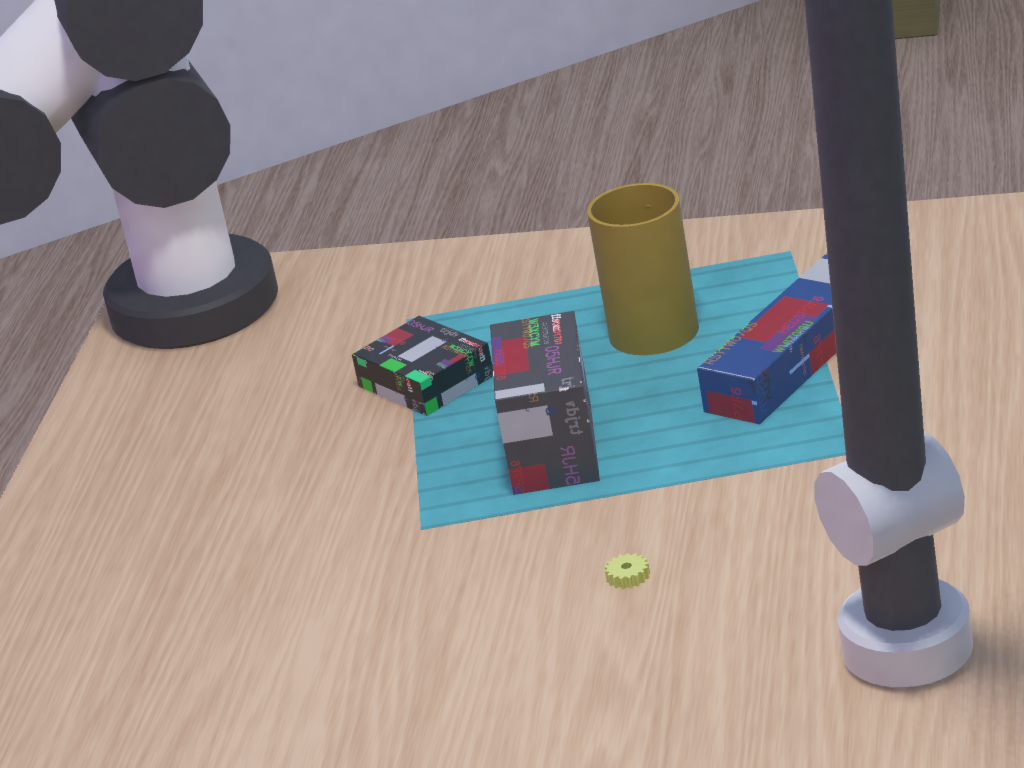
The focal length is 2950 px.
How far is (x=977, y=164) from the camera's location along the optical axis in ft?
14.25

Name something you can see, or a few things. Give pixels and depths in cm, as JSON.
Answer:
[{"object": "box", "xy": [423, 365], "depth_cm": 226.6}, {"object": "mug", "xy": [643, 268], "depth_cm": 224.6}]

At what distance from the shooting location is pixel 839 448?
212.1 centimetres

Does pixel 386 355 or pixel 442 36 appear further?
pixel 442 36

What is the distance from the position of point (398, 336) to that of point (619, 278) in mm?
185

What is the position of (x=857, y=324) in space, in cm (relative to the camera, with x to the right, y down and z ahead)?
(20.4, -3.5, 174.3)

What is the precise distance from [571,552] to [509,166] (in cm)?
258.0

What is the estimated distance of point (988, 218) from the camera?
238.6 cm

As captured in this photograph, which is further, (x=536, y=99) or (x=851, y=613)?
(x=536, y=99)

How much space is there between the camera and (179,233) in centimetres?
240.3

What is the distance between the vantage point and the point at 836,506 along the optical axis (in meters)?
1.83

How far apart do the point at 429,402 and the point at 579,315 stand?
17.0cm

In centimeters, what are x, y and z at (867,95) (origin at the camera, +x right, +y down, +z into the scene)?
(20.0, -16.2, 165.9)

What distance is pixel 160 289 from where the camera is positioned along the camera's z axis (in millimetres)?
2431

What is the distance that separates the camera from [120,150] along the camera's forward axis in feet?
7.66

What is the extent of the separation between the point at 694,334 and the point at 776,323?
0.10 metres

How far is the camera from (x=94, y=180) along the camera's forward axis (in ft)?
15.20

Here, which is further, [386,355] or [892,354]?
[386,355]
